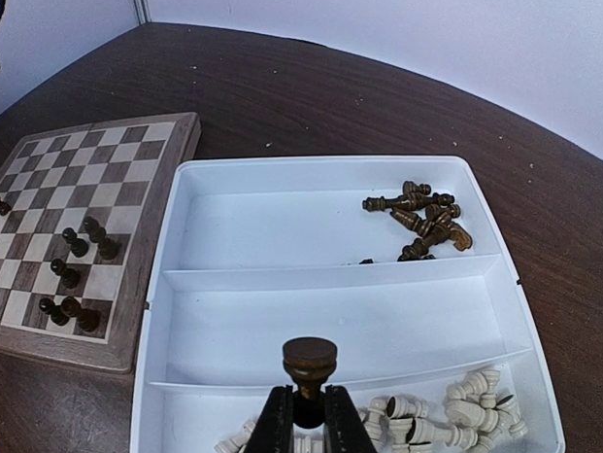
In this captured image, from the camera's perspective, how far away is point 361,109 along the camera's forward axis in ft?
1.321

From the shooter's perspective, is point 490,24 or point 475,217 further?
point 490,24

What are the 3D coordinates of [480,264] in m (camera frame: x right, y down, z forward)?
(0.144, 0.031, 0.239)

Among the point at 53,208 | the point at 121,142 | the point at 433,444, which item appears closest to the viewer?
the point at 433,444

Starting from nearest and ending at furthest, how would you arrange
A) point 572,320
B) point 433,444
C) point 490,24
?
point 433,444, point 572,320, point 490,24

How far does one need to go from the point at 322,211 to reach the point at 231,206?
83 mm

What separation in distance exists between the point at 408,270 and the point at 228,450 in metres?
0.176

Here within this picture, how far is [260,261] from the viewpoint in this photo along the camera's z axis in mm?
261

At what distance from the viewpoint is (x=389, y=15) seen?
45.6 cm

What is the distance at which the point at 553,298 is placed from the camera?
9.48 inches

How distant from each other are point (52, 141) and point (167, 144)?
184 millimetres

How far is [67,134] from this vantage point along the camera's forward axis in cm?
33.9

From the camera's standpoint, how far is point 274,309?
0.237 metres

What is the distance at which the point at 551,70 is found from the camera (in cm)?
37.0

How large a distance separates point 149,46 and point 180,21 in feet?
0.560

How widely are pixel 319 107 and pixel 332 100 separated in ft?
0.084

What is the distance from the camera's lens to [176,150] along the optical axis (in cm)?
31.3

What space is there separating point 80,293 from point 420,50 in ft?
1.879

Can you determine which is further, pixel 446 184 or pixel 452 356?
pixel 446 184

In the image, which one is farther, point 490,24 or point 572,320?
point 490,24

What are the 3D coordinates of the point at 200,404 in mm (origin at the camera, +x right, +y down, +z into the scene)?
(-68, 119, 192)

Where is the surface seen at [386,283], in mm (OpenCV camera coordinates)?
(66, 44, 247)

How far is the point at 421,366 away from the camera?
0.696 ft
